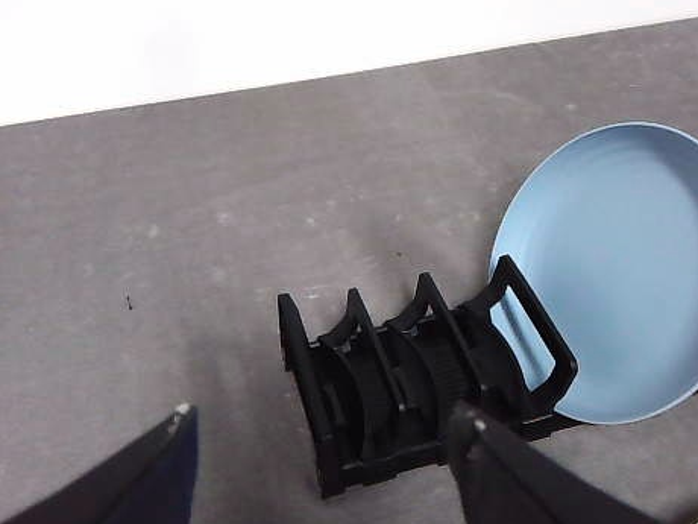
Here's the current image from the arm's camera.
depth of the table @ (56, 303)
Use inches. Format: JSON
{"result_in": 22.6}
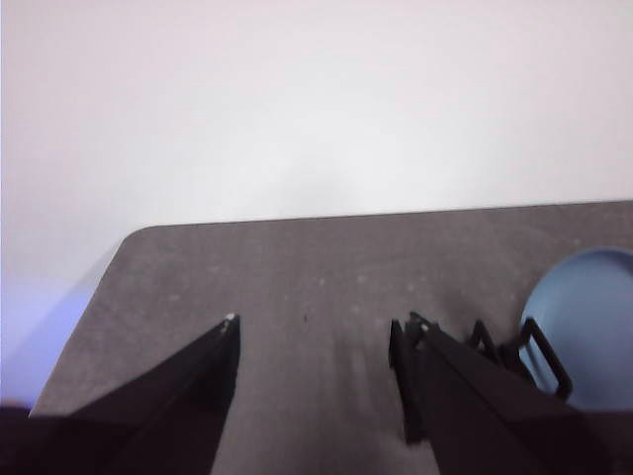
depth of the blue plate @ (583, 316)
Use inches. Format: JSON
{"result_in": 21.5}
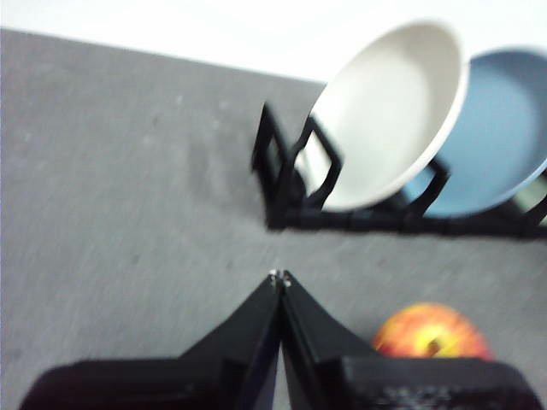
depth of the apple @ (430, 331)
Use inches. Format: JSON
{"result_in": 9.2}
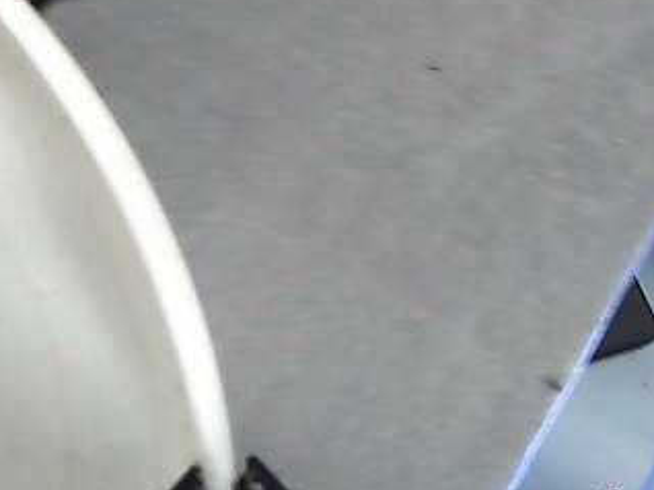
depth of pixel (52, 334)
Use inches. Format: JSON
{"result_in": 5.5}
